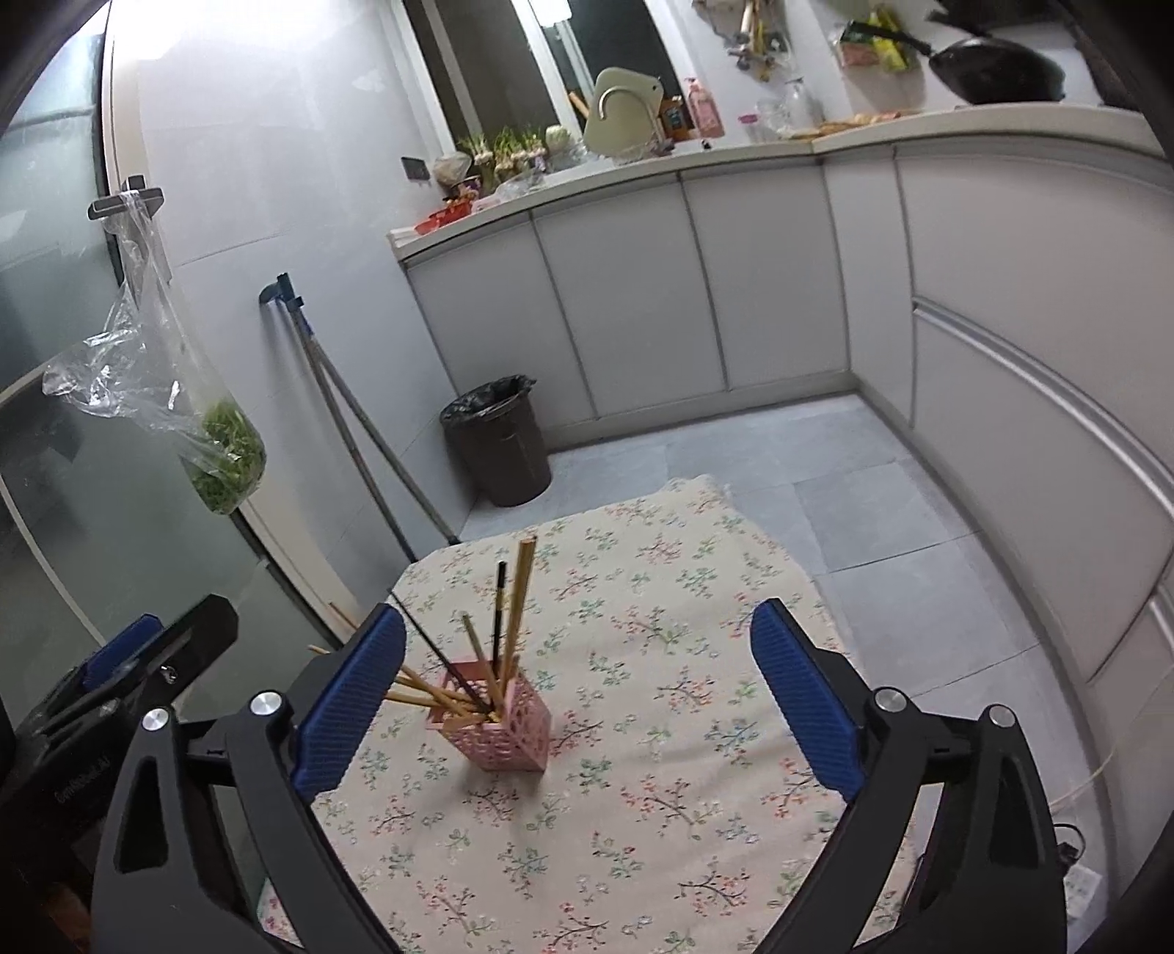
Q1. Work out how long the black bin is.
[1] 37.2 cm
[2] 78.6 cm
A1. [1] 37.2 cm

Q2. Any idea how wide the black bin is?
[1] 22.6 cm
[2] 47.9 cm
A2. [1] 22.6 cm

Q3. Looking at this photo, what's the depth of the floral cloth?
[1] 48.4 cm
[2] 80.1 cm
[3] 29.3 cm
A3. [3] 29.3 cm

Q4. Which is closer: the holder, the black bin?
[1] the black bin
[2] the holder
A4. [2] the holder

